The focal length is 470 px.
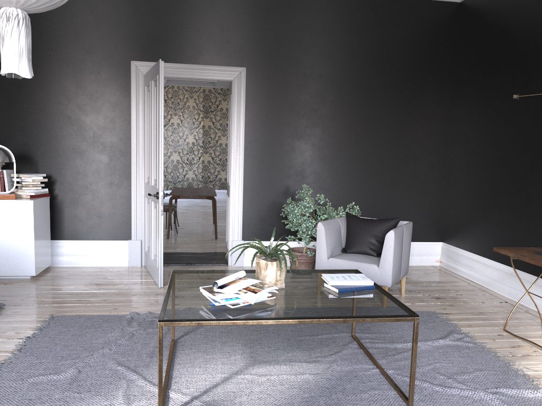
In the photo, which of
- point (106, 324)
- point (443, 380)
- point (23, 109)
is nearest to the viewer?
point (443, 380)

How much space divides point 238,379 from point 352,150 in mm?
3924

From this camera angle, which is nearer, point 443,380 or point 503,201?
point 443,380

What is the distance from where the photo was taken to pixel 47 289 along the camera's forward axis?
4834 mm

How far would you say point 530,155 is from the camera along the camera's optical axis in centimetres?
480

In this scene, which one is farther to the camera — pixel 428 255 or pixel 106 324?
pixel 428 255

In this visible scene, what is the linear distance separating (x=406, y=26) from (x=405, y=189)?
2123 millimetres

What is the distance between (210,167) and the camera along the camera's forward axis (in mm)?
14904

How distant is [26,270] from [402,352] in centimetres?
405

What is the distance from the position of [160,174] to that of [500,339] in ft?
11.5

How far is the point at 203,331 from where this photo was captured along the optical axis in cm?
382

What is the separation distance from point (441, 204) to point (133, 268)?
165 inches

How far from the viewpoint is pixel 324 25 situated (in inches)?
234

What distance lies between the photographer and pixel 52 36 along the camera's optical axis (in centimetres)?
552

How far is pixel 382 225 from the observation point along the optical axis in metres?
4.77

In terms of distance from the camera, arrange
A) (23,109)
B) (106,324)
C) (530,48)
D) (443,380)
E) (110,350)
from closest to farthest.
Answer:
(443,380) < (110,350) < (106,324) < (530,48) < (23,109)

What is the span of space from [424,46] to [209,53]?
2812 mm

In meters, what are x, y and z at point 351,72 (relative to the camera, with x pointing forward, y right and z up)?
(6.07, 1.04, 1.81)

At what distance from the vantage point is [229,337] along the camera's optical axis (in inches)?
146

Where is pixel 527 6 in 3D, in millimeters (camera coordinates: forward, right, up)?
(4873, 2663, 2145)

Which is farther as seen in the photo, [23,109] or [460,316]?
[23,109]

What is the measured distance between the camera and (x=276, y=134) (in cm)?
603

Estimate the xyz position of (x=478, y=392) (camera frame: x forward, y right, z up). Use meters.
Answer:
(2.90, 1.28, -1.12)
